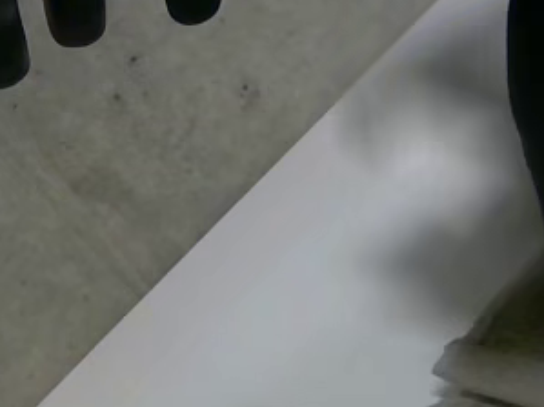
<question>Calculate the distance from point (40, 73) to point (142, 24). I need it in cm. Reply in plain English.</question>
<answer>Measured in 3D, the distance from point (40, 73) to point (142, 24) is 11.0 centimetres.</answer>
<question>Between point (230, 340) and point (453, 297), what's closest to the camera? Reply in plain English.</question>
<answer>Of point (453, 297) and point (230, 340), the one nearer the lens is point (453, 297).</answer>
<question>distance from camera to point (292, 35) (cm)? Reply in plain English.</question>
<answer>In camera coordinates, point (292, 35) has a depth of 76.4 centimetres.</answer>
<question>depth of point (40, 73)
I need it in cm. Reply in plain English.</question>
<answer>Seen from the camera, point (40, 73) lies at a depth of 62.7 centimetres.</answer>
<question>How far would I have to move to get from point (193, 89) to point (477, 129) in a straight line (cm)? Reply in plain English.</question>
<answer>As the crow flies, point (193, 89) to point (477, 129) is 30.3 centimetres.</answer>
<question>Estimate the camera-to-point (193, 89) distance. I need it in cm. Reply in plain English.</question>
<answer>The z-distance from the camera to point (193, 89) is 70.2 centimetres.</answer>
